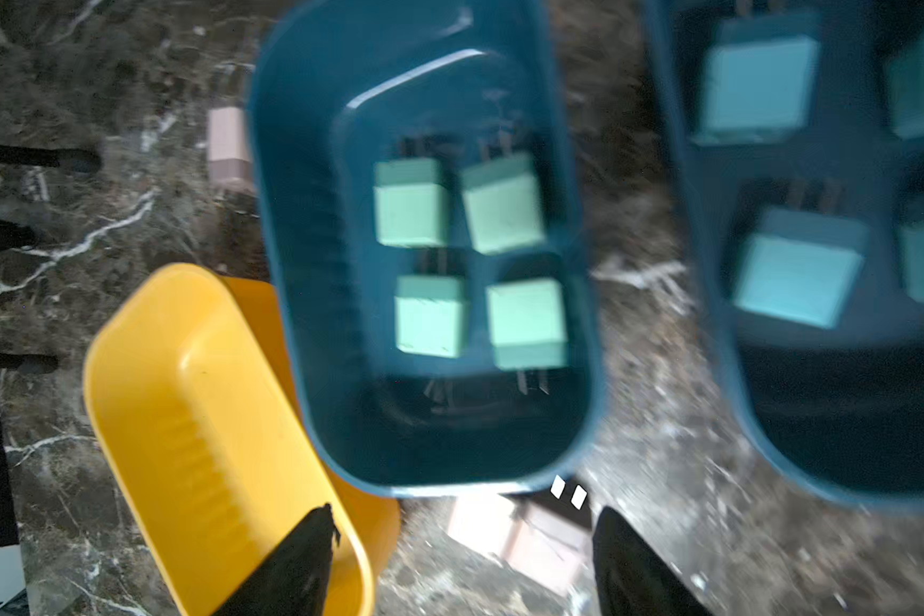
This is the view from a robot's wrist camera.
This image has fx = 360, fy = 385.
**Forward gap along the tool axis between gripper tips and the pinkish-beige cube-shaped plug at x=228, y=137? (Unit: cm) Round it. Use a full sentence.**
The approach-axis offset between the TCP and the pinkish-beige cube-shaped plug at x=228, y=137 is 19cm.

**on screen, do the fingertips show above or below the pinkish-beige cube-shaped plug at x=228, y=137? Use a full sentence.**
In the photo, the fingertips are below the pinkish-beige cube-shaped plug at x=228, y=137.

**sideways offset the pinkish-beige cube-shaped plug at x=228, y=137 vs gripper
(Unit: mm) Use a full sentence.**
Relative to the jaws, the side-to-side position of the pinkish-beige cube-shaped plug at x=228, y=137 is 152mm left.

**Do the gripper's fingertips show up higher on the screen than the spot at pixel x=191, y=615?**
Yes.

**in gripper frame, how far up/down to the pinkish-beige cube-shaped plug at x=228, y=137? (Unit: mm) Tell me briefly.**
Go 80mm up.

